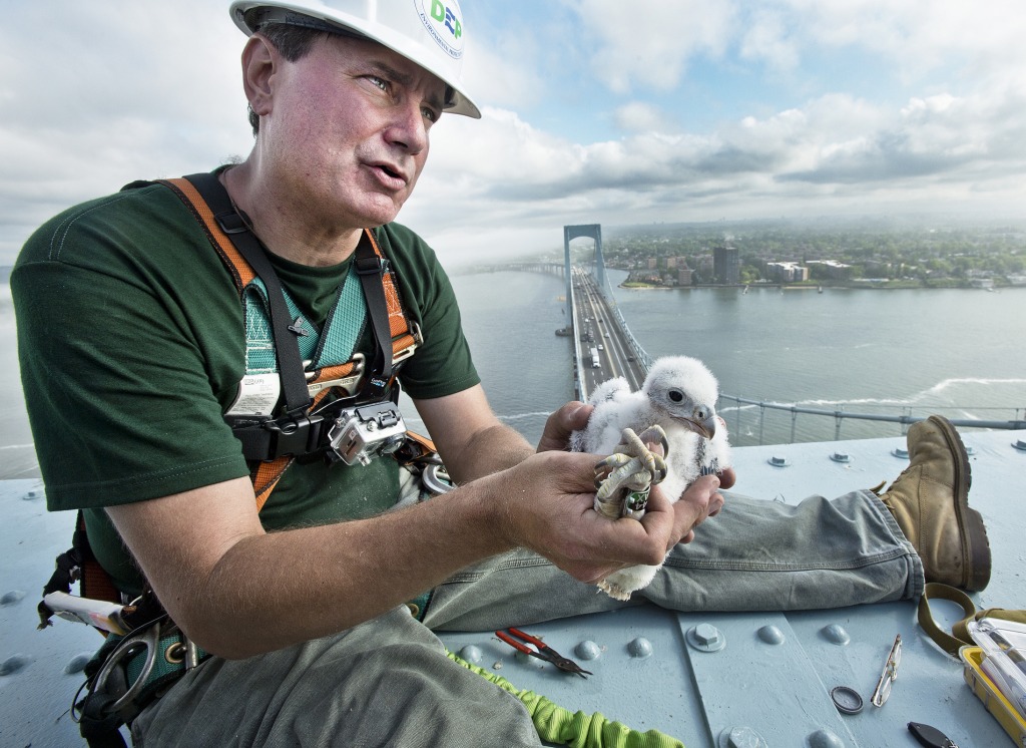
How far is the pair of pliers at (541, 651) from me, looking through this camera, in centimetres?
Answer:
roughly 89.1 cm
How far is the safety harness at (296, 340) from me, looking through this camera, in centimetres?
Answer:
roughly 80.8 cm
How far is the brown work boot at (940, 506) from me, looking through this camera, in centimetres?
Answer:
roughly 103.3 cm
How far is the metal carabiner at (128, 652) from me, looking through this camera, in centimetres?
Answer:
roughly 73.9 cm
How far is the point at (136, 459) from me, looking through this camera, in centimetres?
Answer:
roughly 62.9 cm
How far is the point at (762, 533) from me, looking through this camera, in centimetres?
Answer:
roughly 99.4 cm
